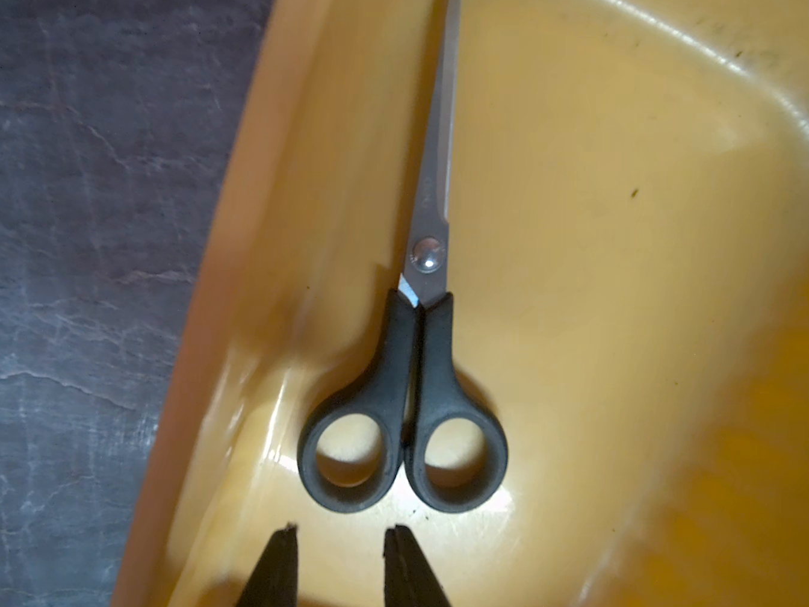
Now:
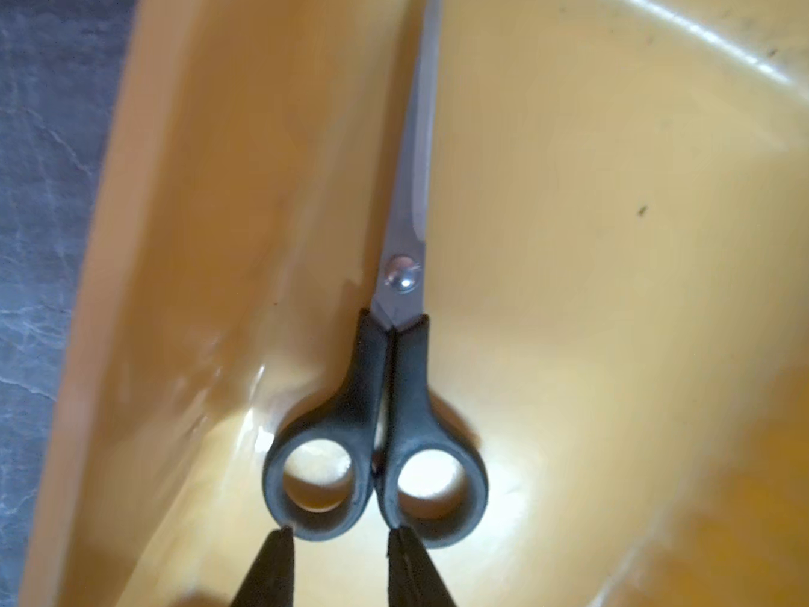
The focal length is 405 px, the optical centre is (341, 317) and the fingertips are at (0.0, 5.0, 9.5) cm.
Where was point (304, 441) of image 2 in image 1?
[336, 418]
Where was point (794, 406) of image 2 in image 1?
[769, 362]
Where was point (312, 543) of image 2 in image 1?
[346, 515]
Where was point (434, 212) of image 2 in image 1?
[454, 199]
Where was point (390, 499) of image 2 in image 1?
[418, 468]
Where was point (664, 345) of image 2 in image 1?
[655, 313]
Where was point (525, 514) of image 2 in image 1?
[539, 476]
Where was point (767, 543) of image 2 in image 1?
[753, 486]
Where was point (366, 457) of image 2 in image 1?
[396, 428]
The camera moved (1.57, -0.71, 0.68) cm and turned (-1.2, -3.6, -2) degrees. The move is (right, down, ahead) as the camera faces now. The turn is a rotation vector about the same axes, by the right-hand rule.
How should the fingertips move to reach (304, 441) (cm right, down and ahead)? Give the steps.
Same point in image 1: (336, 418)
Lens distortion: small
With the camera's turn undone = (336, 418) rotated by (1.2, 3.6, 2) degrees = (358, 409)
Disparity in x = 358 - 304 = 54 px
Pixels from centre = 358 - 341 = 17 px
Depth = (focal length * move right - pixels from centre * move ahead) / disparity = (405 * 1.57 - 17 * 0.68) / 54 = (635.85 - 11.56) / 54 = 624.29 / 54 = 11.6 cm
Right of the camera ≈ -1.1 cm
Down from the camera ≈ 3.3 cm
Offset = (right, down, depth) - fingertips = (-1.1, 3.3, 11.6) - (0.0, 5.0, 9.5) = (-1.1, -1.7, 2.1) cm
If I closed now, would that point be between the fingertips? no
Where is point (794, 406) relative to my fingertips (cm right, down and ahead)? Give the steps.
Same point in image 1: (769, 362)
Lens distortion: small
With the camera's turn undone = (769, 362) rotated by (1.2, 3.6, 2) degrees = (824, 373)
Disparity in y = 373 - 406 = -33 px
Pixels from centre = 373 - 317 = 56 px
Depth = (focal length * move down - pixels from centre * move ahead) / disparity = (405 * (-0.71) - 56 * 0.68) / (-33) = (-287.55 - 38.08) / (-33) = -325.63 / (-33) = 9.9 cm
Right of the camera = (x - centre x) * depth / focal length = (794 - 341) * 9.9 / 405 = 11.1 cm
Down from the camera = (y - centre y) * depth / focal length = (406 - 317) * 9.9 / 405 = 2.2 cm
Offset = (right, down, depth) - fingertips = (11.1, 2.2, 9.9) - (0.0, 5.0, 9.5) = (11.1, -2.8, 0.4) cm
If I closed now, would that point be between the fingertips? no
